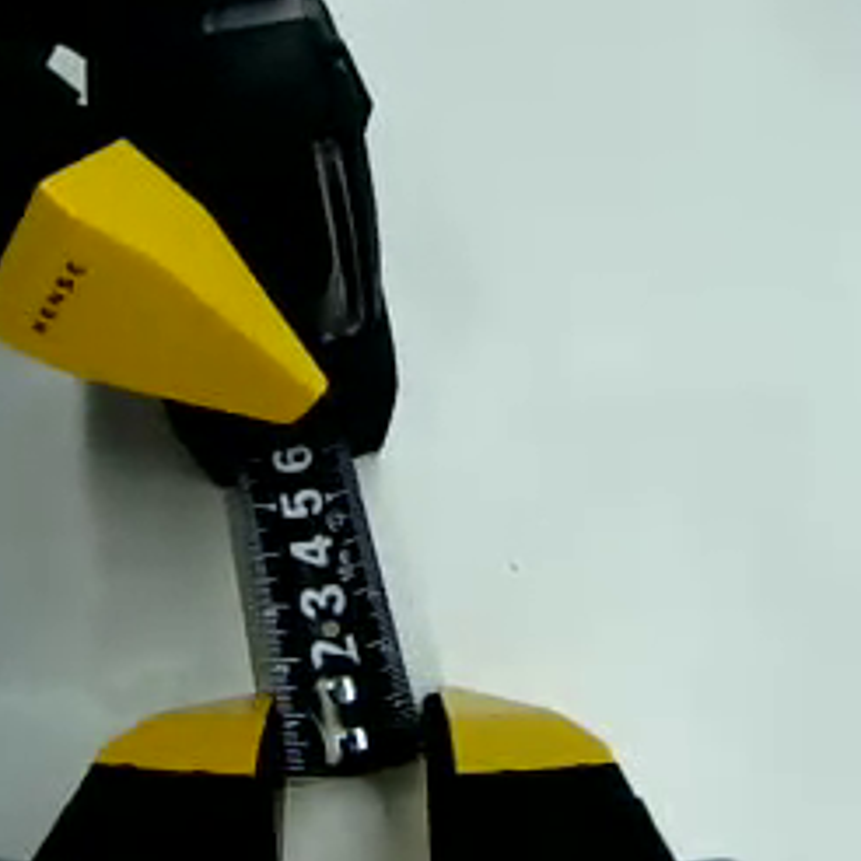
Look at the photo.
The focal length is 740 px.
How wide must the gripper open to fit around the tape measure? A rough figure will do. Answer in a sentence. A gripper closing on the tape measure needs an opening of about 23 mm.
